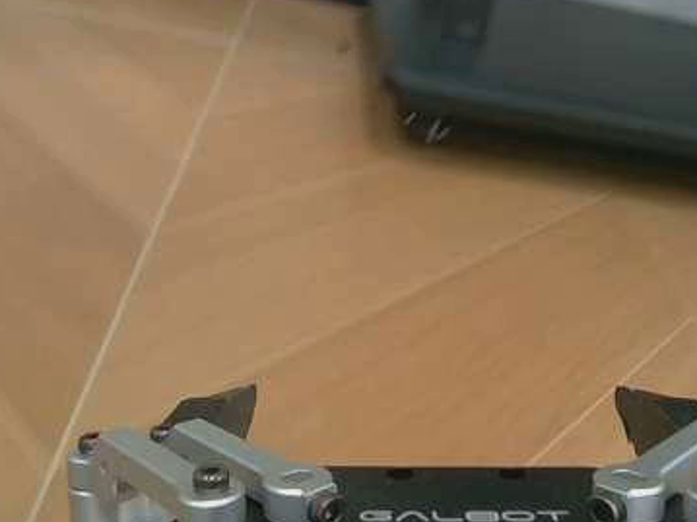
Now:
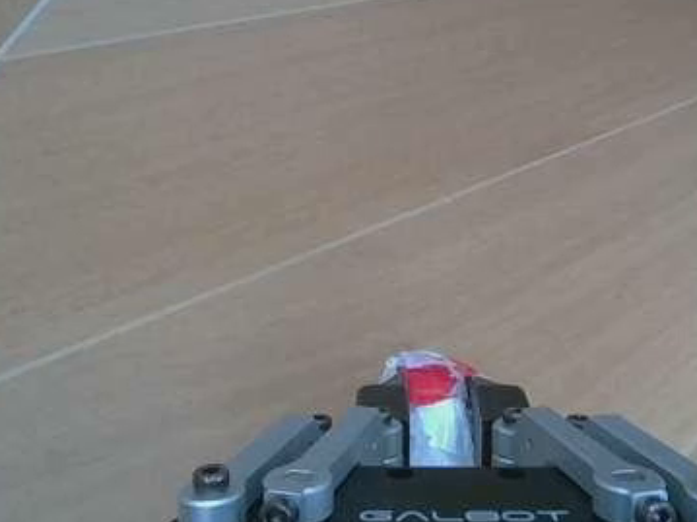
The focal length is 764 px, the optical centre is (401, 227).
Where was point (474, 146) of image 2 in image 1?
[486, 449]
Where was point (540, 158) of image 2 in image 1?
[544, 446]
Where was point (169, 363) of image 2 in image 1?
out of view
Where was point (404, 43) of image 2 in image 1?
[402, 355]
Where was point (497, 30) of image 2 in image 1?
[477, 319]
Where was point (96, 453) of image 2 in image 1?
out of view
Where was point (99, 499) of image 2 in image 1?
out of view
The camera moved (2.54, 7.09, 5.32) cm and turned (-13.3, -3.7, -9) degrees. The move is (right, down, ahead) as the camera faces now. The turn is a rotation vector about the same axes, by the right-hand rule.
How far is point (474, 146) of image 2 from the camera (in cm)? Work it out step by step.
Same point in image 1: (486, 449)
Lens distortion: small
With the camera's turn undone = (486, 449) rotated by (13.3, 3.7, 9) degrees = (511, 281)
Disparity in y = 281 - 146 = 135 px
Pixels from centre = 281 - 227 = 54 px
Depth = (focal length * move down - pixels from centre * move ahead) / disparity = (764 * 7.09 - 54 * 5.32) / 135 = (5416.76 - 287.28) / 135 = 5129.48 / 135 = 38.0 cm
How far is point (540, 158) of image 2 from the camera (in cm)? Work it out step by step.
Same point in image 1: (544, 446)
Lens distortion: small
With the camera's turn undone = (544, 446) rotated by (13.3, 3.7, 9) degrees = (567, 288)
Disparity in y = 288 - 158 = 130 px
Pixels from centre = 288 - 227 = 61 px
Depth = (focal length * move down - pixels from centre * move ahead) / disparity = (764 * 7.09 - 61 * 5.32) / 130 = (5416.76 - 324.52) / 130 = 5092.24 / 130 = 39.2 cm
